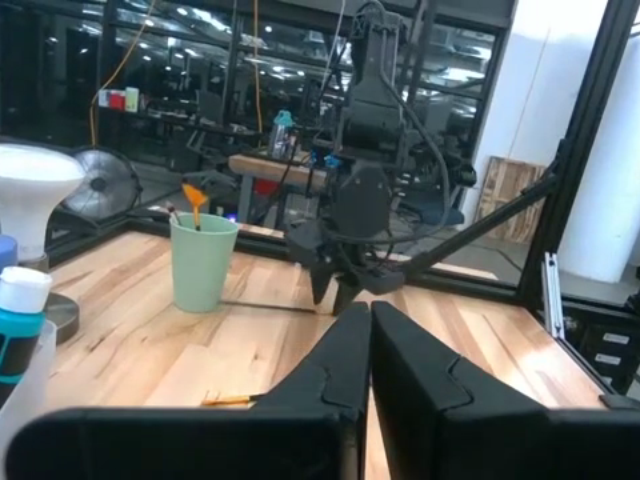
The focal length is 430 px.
Operator: Depth of the surface at [114, 200] from the viewer? [cm] Digits only.
Robot: 305
Operator: Please tell me the depth of the surface at [91, 204] as seen from the camera. [cm] Digits only.
Robot: 299
Operator: i need the depth for the surface at [15, 294]
[cm] Digits only.
Robot: 26
Operator: Figure out whether the surface at [286, 48] or the surface at [578, 384] is nearer the camera.
Robot: surface at [578, 384]
Operator: Estimate the true distance between the surface at [91, 204] and the surface at [578, 384]. [cm] Digits only.
Robot: 313
Operator: The surface at [463, 386] and the surface at [15, 294]: distance? [cm] Digits only.
Robot: 28
Operator: Does the camera see the surface at [463, 386] at a greater distance than the surface at [236, 59]? Return a boolean.
Robot: False
